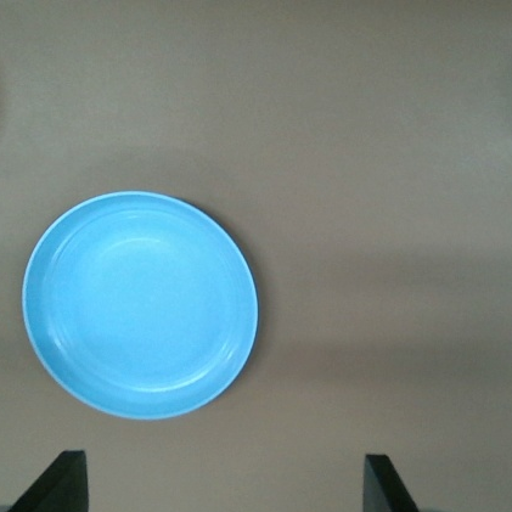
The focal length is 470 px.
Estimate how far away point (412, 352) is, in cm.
42.8
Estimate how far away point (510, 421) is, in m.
0.443
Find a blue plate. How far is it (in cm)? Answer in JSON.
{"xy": [140, 298], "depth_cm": 41.5}
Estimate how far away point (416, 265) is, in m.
0.411
